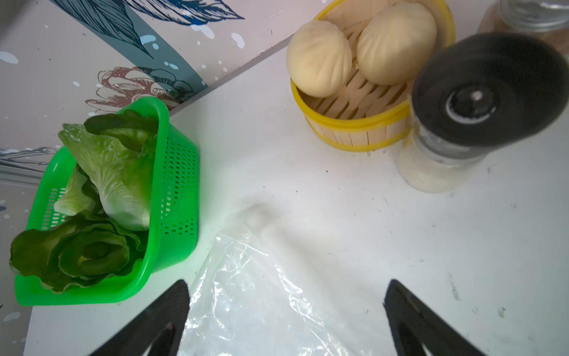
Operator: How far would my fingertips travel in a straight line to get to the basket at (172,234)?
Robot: Approx. 236 millimetres.
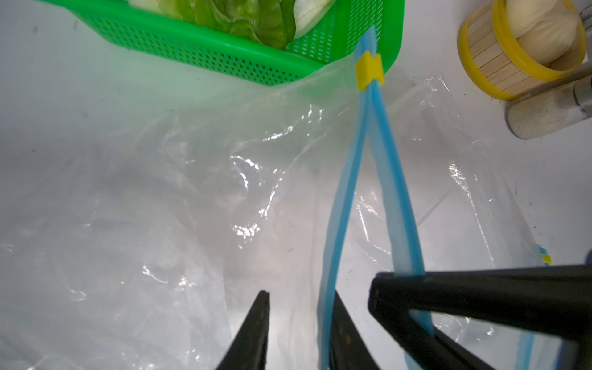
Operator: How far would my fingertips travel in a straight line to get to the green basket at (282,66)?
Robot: Approx. 175 millimetres.
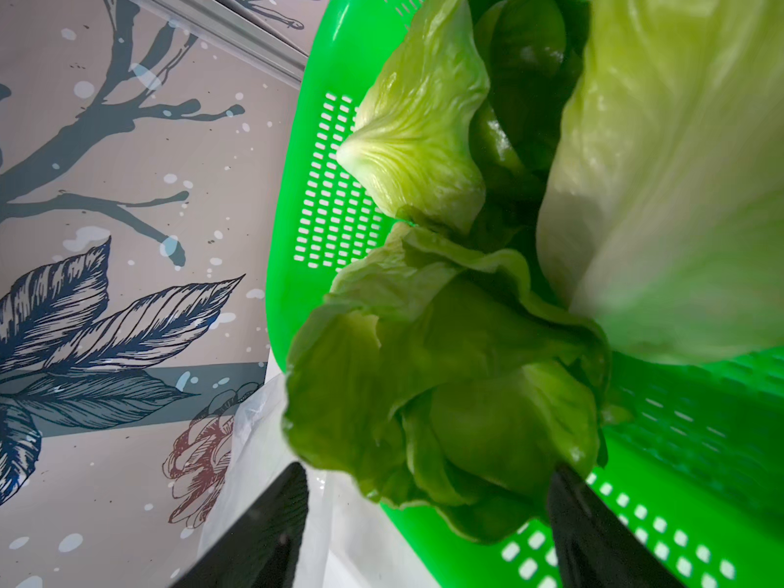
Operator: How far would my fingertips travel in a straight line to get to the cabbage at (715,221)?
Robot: Approx. 94 millimetres.
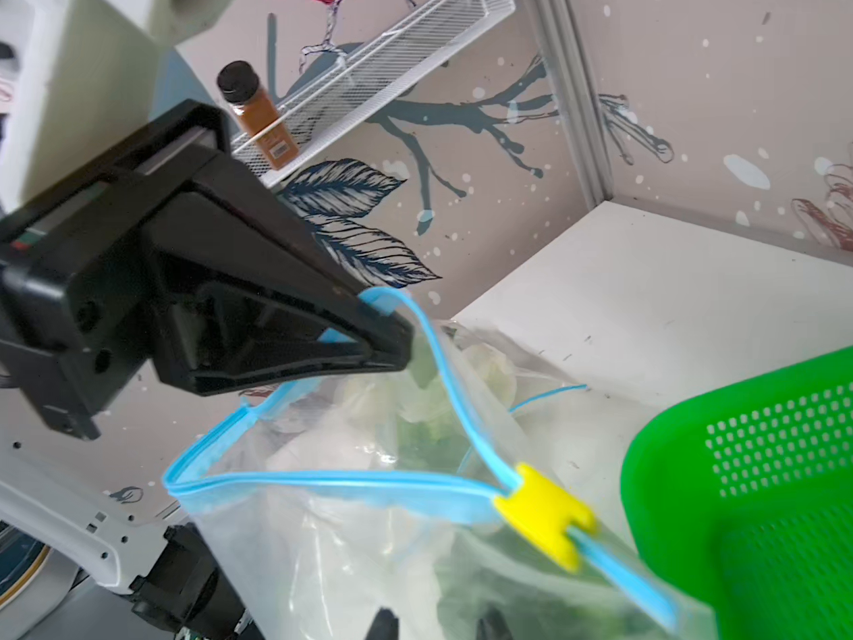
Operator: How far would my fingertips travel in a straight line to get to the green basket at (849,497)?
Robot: Approx. 384 millimetres.
